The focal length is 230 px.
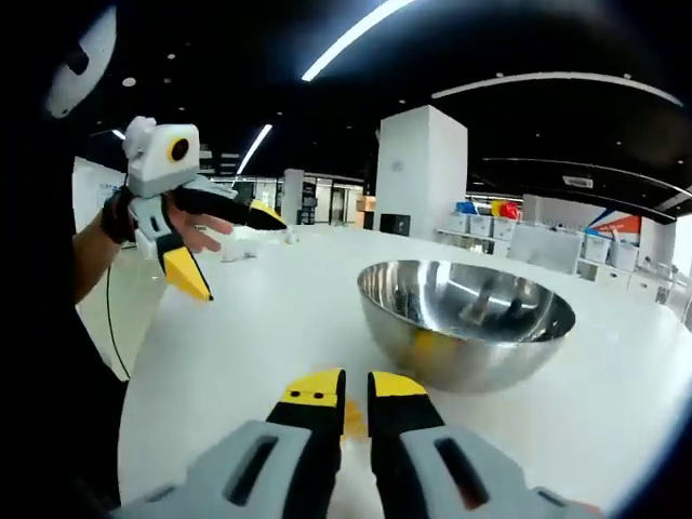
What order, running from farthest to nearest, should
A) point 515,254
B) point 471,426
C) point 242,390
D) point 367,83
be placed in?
point 367,83, point 515,254, point 242,390, point 471,426

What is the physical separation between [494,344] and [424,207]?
2.816 metres

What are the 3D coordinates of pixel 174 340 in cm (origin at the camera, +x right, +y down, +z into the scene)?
(-21.0, 9.2, 18.9)

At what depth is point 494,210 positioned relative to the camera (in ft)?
6.704

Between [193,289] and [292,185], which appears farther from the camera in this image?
[292,185]

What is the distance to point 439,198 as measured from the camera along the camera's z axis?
109.96 inches

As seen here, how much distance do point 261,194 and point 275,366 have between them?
7008 mm

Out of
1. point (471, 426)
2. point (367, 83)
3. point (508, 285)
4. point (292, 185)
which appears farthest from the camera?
point (292, 185)

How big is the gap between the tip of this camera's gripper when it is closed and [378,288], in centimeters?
10.4

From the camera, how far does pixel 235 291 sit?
360mm

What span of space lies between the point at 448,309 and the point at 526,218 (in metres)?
8.476

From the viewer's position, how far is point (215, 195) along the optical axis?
0.681 ft

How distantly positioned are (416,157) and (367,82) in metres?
1.243

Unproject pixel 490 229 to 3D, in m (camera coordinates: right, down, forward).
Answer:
(1.408, -0.322, 2.096)

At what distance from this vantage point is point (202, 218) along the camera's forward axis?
0.226m

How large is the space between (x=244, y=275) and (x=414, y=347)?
0.431 metres

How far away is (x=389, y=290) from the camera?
237 millimetres

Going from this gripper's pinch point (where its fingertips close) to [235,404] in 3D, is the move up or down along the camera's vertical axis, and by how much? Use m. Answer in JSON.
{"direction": "down", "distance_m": 0.057}

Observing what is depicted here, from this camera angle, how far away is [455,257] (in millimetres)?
824

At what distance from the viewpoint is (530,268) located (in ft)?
2.373

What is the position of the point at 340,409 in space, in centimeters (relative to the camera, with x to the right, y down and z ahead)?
(-0.6, 5.5, 7.2)

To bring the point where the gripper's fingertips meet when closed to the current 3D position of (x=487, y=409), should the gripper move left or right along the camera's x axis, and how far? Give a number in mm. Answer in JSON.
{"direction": "right", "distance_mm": 98}

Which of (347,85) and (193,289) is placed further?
(347,85)

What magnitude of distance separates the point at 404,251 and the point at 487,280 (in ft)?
2.160

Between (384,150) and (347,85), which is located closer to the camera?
(347,85)

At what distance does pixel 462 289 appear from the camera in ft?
0.819

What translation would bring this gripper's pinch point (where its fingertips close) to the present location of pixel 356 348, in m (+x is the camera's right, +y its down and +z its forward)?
(-0.012, 0.041, 0.108)
